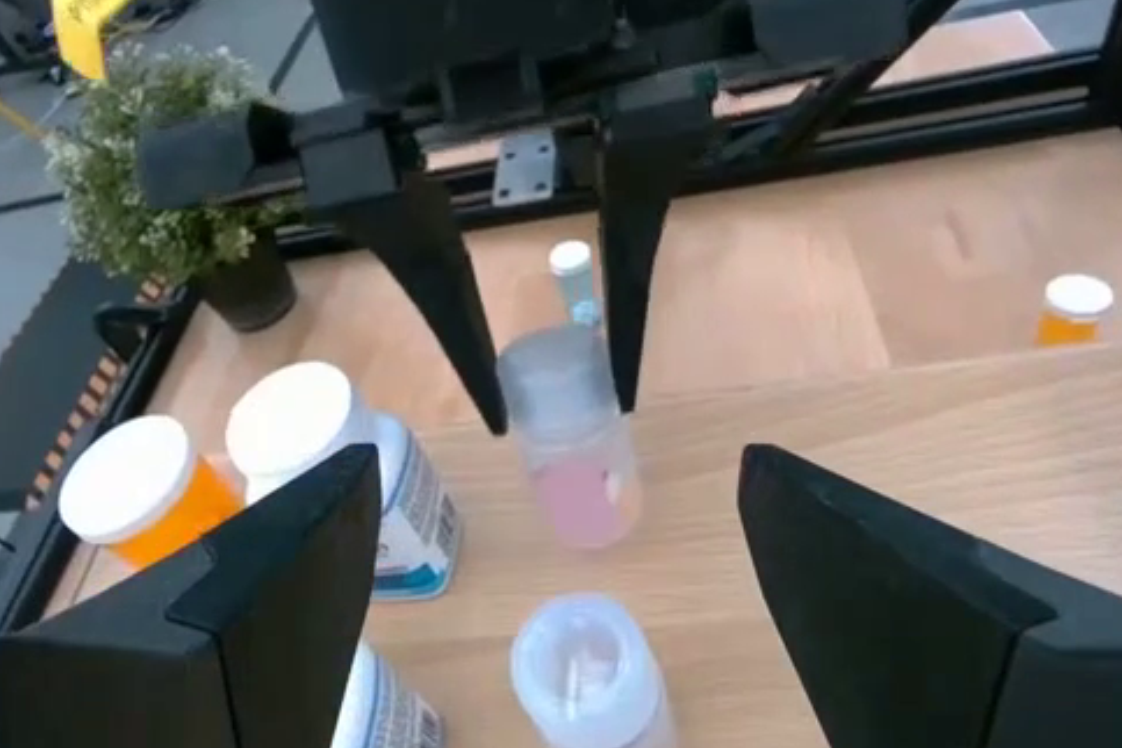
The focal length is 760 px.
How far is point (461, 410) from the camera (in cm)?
50.0
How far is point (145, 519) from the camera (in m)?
0.23
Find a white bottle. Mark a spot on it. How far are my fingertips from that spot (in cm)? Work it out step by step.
Where the fingertips would meet: pixel (556, 488), depth ≈ 11.0 cm
White bottle: pixel (586, 674), depth ≈ 16.2 cm
Forward = object depth - fingertip depth = 16.2 - 11.0 = 5.2 cm
Right of the fingertips ≈ 1.1 cm
Down from the fingertips ≈ 5.0 cm
Total distance = sqrt(forward^2 + right^2 + down^2) = sqrt(5.2^2 + 1.1^2 + 5.0^2) = 7.3 cm
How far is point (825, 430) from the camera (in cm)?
25.2
